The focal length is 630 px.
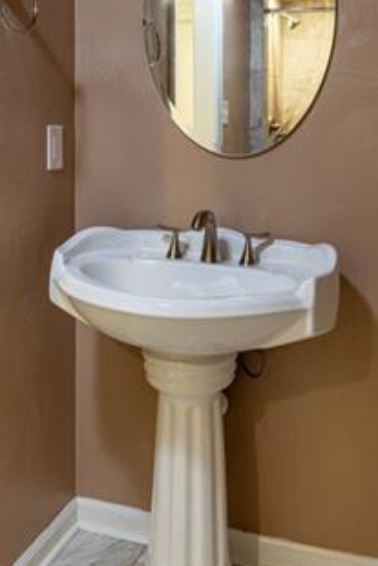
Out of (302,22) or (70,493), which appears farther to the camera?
(70,493)

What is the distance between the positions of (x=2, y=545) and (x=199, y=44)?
136cm

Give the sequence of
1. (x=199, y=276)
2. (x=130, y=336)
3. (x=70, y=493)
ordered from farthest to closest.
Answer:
(x=70, y=493), (x=199, y=276), (x=130, y=336)

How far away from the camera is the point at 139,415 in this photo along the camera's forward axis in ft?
6.38

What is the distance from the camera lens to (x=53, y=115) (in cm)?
168

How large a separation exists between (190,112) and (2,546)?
1192 millimetres

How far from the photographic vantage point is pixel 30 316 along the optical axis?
1702mm

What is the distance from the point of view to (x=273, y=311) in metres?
1.26

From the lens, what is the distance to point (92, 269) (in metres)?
1.61

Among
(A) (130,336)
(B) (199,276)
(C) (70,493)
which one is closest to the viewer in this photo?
(A) (130,336)

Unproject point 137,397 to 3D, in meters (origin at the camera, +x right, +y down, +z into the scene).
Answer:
(-0.15, 0.31, 1.93)

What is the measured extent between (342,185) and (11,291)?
34.4 inches

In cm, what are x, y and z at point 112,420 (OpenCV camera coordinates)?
(-23, 38, 198)

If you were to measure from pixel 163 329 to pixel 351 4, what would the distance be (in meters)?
0.93

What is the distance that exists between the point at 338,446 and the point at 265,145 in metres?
0.80

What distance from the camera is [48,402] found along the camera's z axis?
6.06 feet

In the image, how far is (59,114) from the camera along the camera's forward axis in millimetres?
1709

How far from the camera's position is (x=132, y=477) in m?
2.00

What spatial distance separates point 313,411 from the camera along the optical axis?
1.77 m

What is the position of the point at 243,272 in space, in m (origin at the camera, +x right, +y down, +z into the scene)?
(0.13, -0.04, 1.55)

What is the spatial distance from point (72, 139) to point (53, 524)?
42.8 inches

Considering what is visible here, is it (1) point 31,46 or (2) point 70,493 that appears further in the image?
(2) point 70,493
